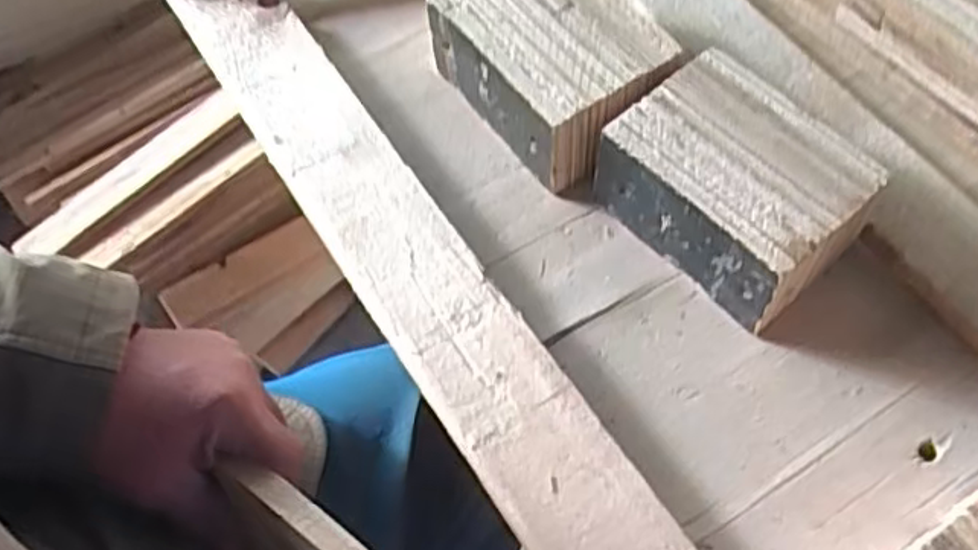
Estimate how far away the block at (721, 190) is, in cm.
46.7
